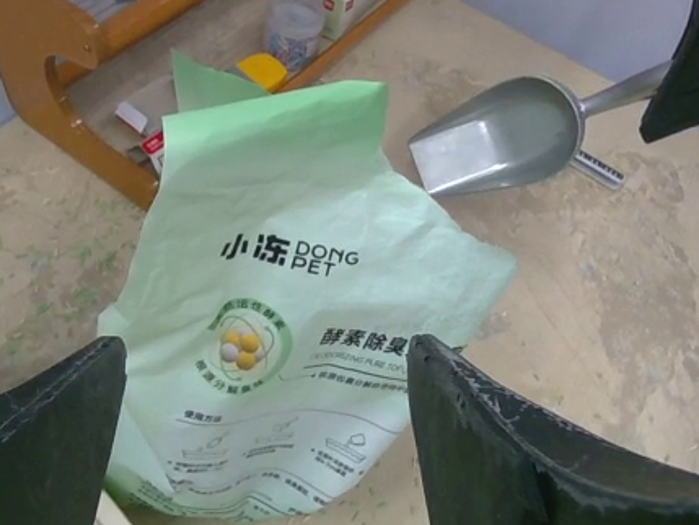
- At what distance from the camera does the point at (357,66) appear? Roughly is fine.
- Around 0.67 m.
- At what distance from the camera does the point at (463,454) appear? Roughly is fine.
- Around 0.11 m.
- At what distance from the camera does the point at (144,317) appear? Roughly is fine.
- Around 0.26 m.
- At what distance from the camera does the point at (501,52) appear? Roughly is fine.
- Around 0.71 m.
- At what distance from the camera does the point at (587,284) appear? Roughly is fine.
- Around 0.57 m.
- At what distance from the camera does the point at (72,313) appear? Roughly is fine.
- Around 0.48 m.
